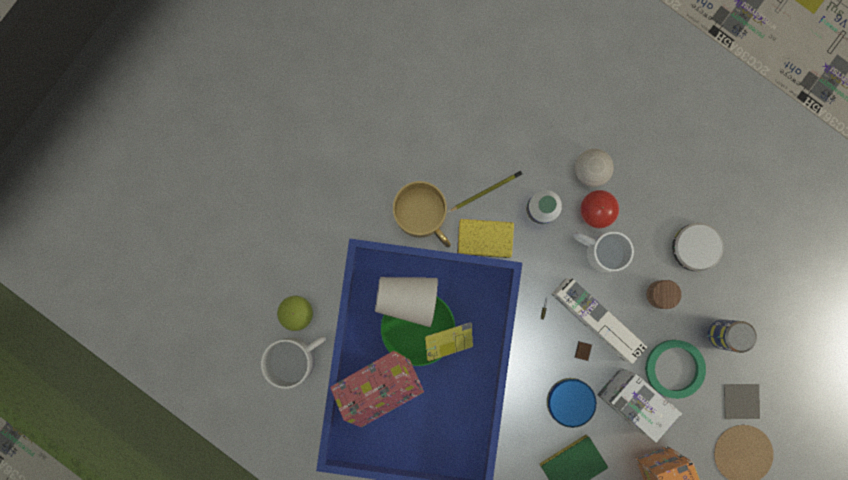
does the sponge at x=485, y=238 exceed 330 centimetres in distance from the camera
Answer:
no
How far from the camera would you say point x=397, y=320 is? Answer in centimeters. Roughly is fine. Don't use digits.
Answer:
two hundred fifteen centimetres
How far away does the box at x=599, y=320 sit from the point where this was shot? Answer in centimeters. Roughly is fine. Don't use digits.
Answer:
two hundred seven centimetres
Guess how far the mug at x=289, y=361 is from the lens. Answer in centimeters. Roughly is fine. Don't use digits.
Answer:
two hundred fifteen centimetres
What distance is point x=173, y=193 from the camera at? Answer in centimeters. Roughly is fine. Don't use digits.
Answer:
two hundred seventeen centimetres
